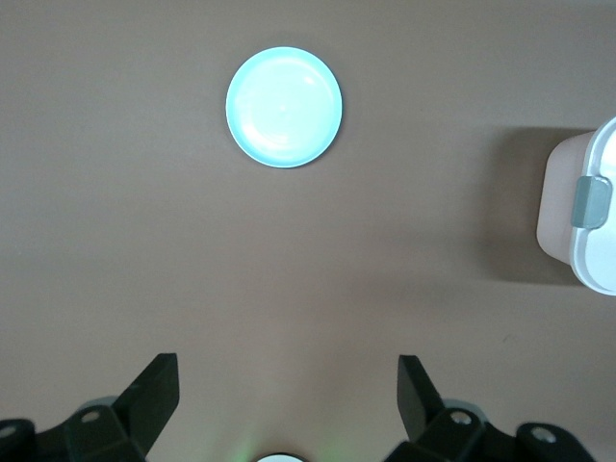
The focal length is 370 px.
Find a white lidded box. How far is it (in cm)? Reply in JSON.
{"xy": [587, 164], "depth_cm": 46.2}
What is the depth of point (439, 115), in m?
0.599
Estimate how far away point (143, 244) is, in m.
0.650
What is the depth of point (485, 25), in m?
0.575
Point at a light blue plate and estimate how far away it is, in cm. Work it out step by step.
Location: (285, 106)
Endpoints: (284, 47), (284, 167)
Apparent span = 167 - 47 = 120 px
Actual span ~ 18.5 cm
Distance from the camera = focal length * actual span / apparent span = 370 * 18.5 / 120 = 57.0 cm
